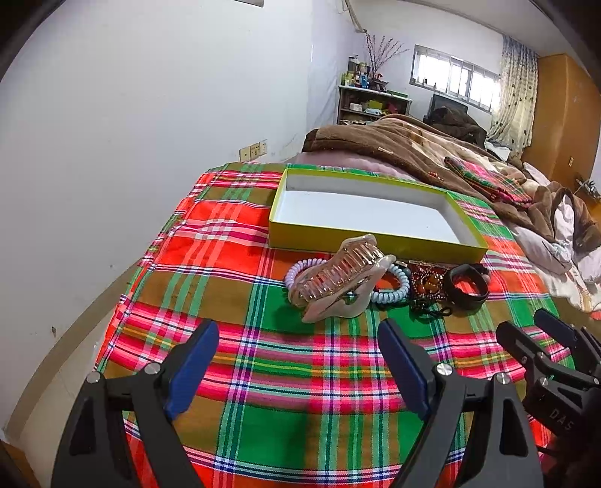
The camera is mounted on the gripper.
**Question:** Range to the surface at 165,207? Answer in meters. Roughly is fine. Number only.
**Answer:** 0.85

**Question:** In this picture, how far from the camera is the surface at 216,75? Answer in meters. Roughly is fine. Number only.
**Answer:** 0.74

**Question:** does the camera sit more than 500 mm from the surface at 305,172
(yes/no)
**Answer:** no

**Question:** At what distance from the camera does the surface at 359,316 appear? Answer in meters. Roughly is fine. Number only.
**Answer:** 0.19

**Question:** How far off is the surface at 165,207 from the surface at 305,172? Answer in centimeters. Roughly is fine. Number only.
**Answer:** 76

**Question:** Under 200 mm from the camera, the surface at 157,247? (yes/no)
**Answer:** no

